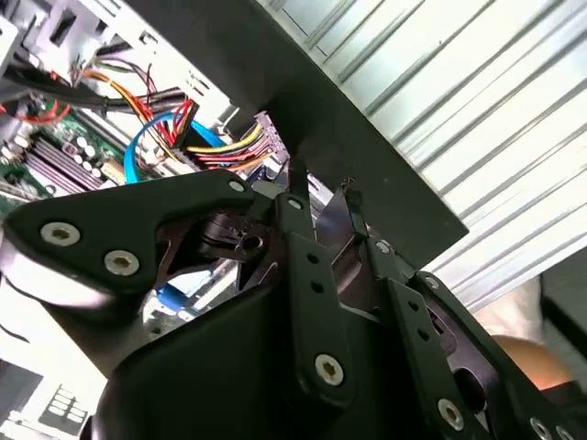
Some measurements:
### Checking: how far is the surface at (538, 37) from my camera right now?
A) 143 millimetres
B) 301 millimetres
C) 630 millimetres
B

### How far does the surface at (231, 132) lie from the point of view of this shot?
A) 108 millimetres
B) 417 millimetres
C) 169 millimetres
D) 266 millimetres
C

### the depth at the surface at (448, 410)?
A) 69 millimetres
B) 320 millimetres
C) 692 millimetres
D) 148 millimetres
A

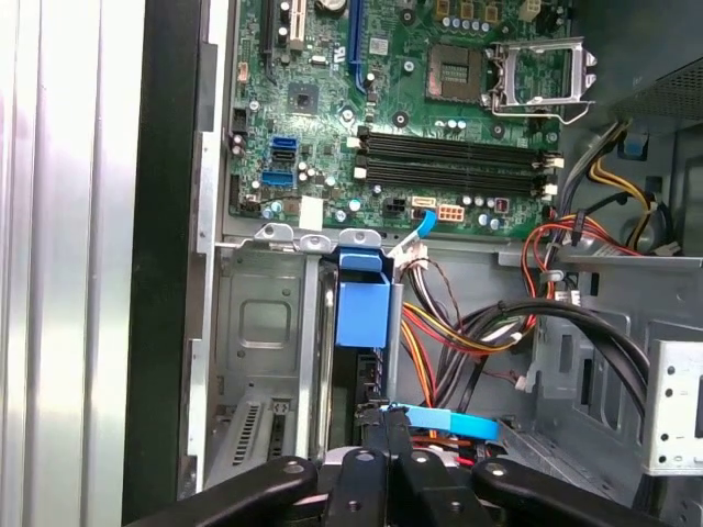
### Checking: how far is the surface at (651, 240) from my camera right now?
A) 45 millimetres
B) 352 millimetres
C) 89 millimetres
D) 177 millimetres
B

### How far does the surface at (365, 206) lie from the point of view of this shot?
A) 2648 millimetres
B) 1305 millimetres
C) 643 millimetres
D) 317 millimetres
D

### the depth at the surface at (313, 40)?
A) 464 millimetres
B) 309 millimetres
B

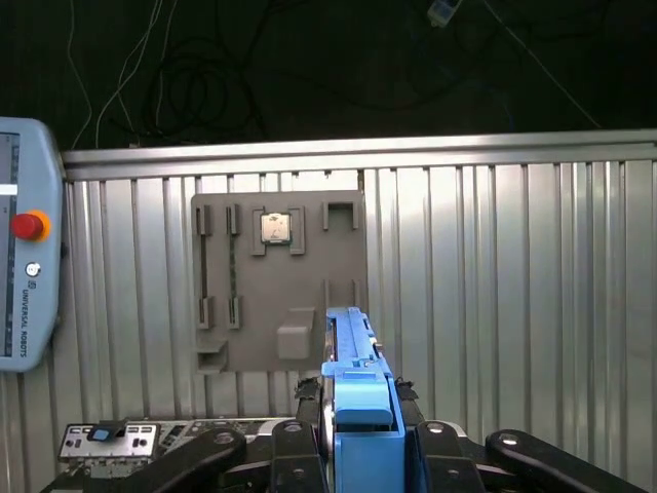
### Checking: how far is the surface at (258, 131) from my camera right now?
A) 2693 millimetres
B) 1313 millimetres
B

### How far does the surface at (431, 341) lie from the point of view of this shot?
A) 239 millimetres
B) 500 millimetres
B

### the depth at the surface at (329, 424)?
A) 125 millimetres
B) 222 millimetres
A

